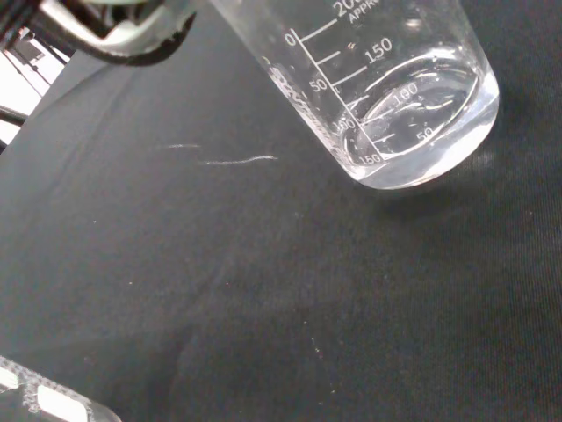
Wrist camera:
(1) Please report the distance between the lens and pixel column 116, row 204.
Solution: ~35.2 cm
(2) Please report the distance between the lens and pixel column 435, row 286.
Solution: ~16.3 cm
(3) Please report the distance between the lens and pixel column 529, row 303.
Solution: ~14.2 cm
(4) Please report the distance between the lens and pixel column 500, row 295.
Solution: ~14.8 cm
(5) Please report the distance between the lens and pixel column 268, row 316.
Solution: ~19.9 cm
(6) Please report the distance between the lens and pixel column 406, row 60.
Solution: ~16.4 cm
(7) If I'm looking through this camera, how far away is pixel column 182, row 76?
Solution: ~43.1 cm
